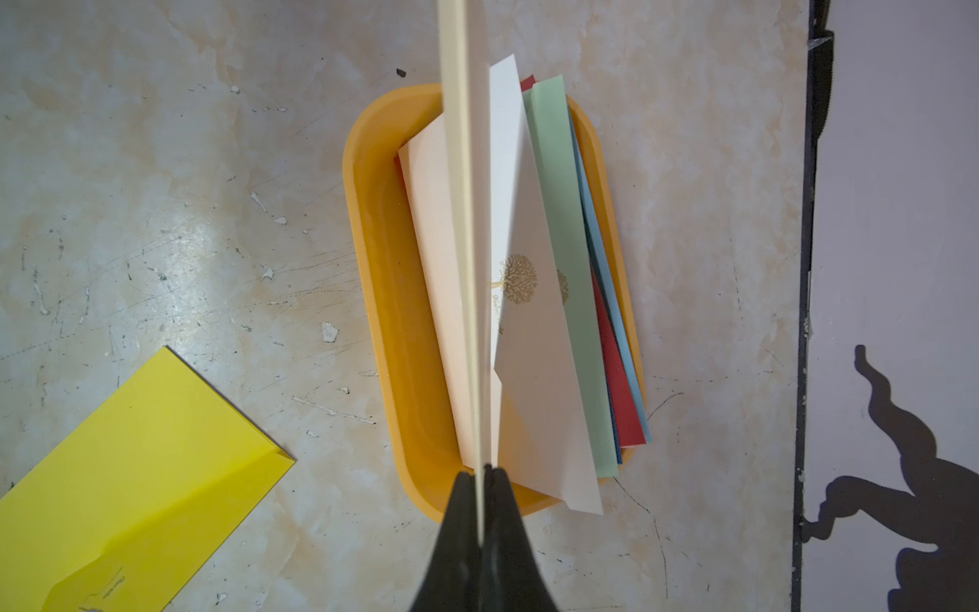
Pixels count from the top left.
Vertical direction in the photo, the yellow envelope to the orange storage box located at (406,109): up.
Vertical direction in the photo, the orange storage box located at (406,109) to the gold tree emblem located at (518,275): down.
To place the gold tree emblem at the yellow envelope, the robot would have to move it horizontally to the left in the image.
Left/right direction to push the orange storage box located at (406,109) to the yellow envelope: left.
